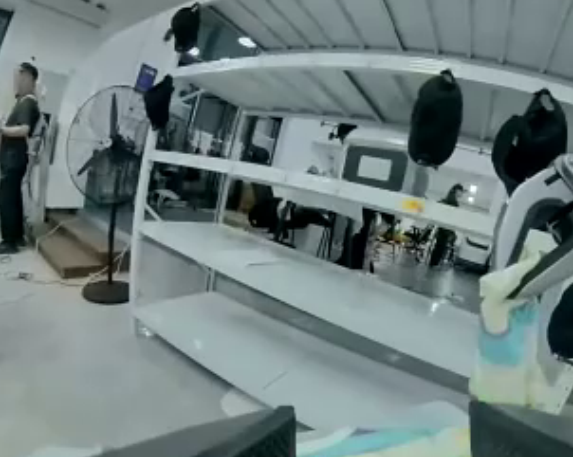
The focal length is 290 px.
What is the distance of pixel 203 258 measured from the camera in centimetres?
123.9

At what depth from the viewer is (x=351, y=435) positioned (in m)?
0.32

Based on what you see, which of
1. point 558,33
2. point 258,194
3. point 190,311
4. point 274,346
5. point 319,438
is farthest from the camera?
point 258,194

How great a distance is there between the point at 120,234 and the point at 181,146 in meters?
2.74

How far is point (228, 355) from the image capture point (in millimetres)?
1322

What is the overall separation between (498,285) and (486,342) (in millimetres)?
58

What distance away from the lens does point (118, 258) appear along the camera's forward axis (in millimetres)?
2541

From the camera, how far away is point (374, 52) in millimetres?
1443

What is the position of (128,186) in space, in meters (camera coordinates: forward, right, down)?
(4.509, -2.459, -0.669)

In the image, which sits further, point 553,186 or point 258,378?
point 258,378

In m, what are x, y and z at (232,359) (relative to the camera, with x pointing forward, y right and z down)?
(1.296, -0.277, 0.597)

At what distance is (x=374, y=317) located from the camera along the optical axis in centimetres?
88.3

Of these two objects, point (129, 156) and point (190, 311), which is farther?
point (129, 156)

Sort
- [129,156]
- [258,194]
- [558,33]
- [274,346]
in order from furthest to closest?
[129,156]
[258,194]
[274,346]
[558,33]

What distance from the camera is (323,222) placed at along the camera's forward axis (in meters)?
3.34

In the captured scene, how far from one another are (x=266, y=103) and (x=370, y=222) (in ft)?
4.58

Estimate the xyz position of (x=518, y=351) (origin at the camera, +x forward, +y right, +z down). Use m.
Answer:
(0.174, 0.193, 0.104)

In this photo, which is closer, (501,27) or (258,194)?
(501,27)

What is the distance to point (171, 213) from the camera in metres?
4.68

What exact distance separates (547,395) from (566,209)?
0.76 meters

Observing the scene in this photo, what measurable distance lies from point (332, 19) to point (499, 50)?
31.71 inches

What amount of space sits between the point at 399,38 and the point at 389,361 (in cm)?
170.5

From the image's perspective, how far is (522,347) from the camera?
0.17 metres
